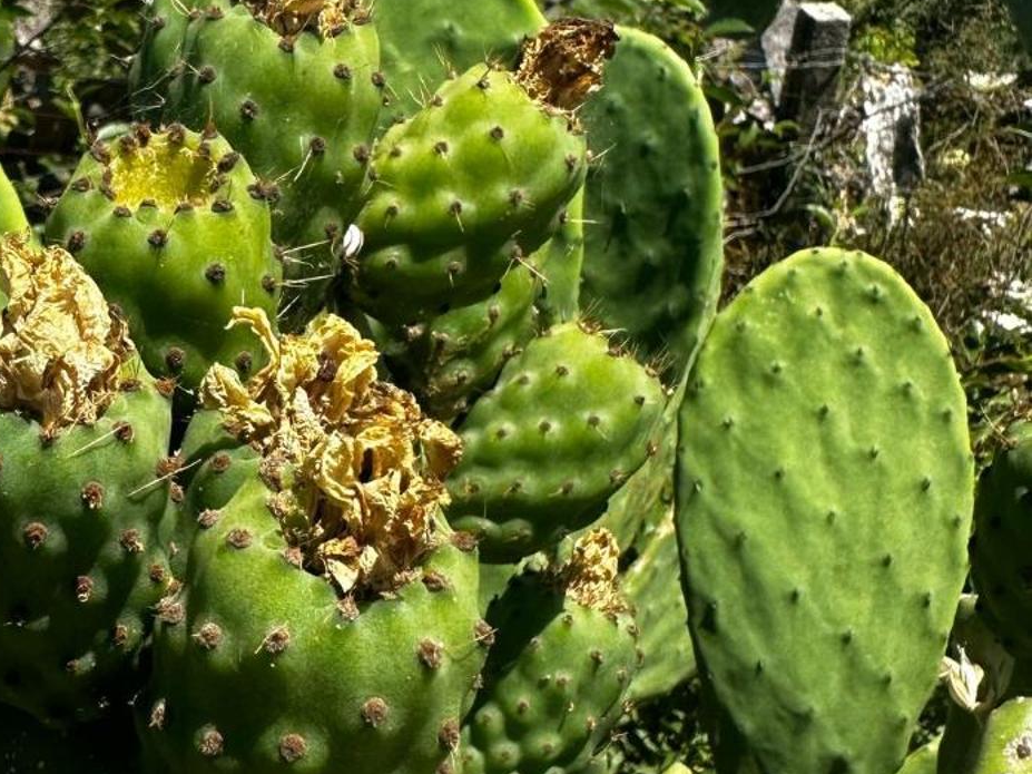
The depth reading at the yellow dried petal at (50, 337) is 44.7 cm.
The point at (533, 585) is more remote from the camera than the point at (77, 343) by 20.5 cm.
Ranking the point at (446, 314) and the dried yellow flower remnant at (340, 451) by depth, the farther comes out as the point at (446, 314).
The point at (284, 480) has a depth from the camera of 44.0 cm.
